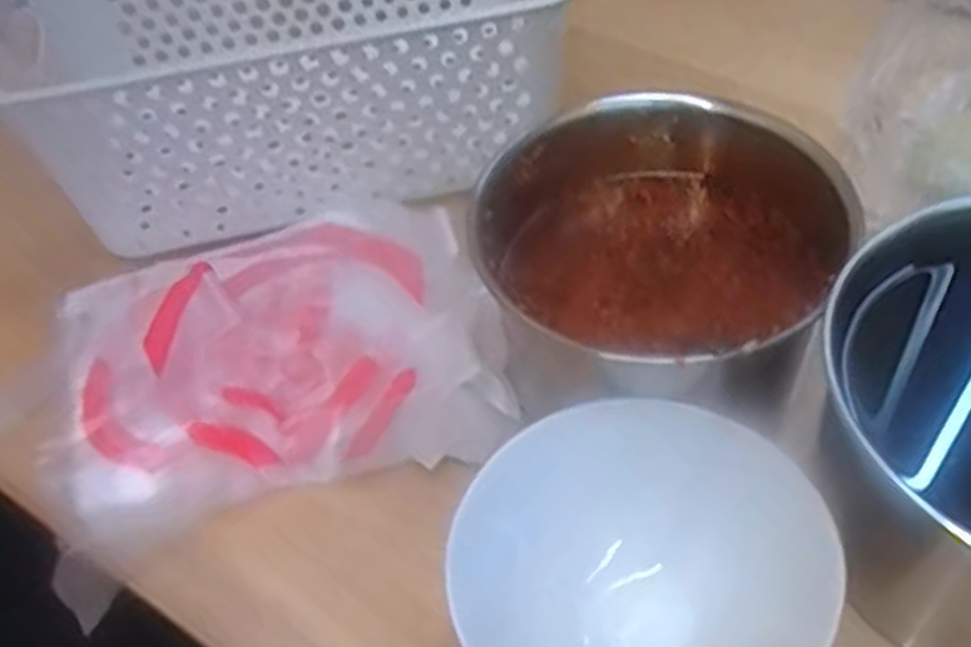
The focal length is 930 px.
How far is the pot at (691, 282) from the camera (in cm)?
43.2
